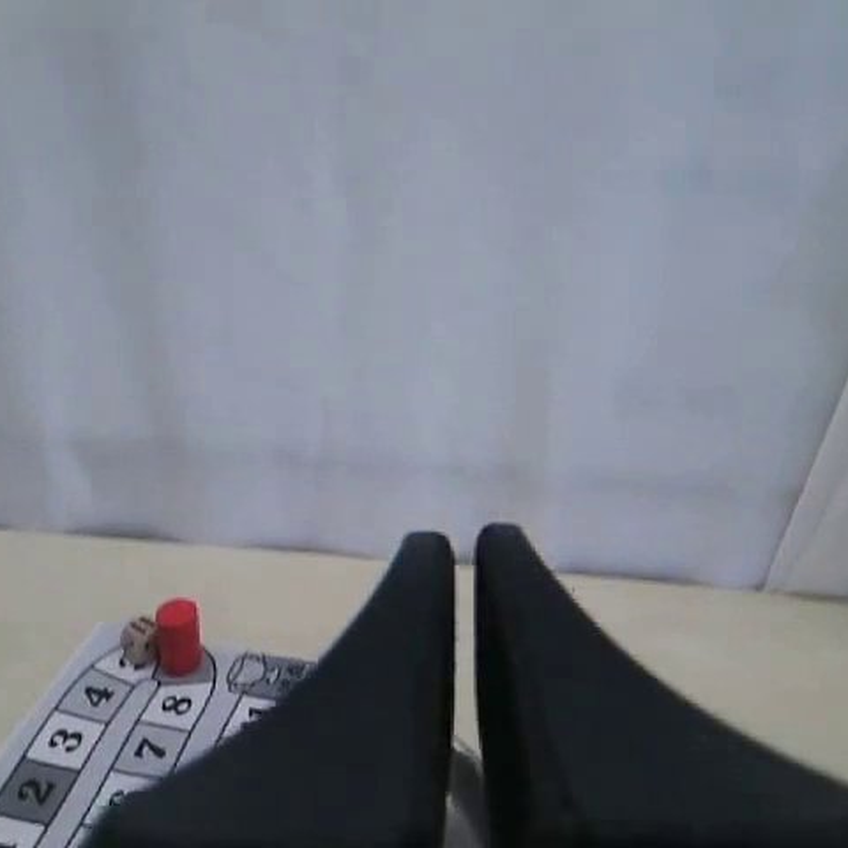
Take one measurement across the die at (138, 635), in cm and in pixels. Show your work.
True span ≈ 4.3 cm
Edges: (138, 617), (138, 666)
Apparent span = 666 − 617 = 49 px
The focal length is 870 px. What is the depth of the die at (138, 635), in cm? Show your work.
Distance from the camera = focal length × true span ÷ apparent span = 870 × 4.3 ÷ 49 = 76.3 cm
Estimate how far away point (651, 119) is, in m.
0.708
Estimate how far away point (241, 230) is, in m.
0.769
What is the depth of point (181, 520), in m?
0.910
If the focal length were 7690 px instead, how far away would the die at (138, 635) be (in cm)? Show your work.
Distance from the camera = focal length × true span ÷ apparent span = 7690 × 4.3 ÷ 49 = 674.8 cm
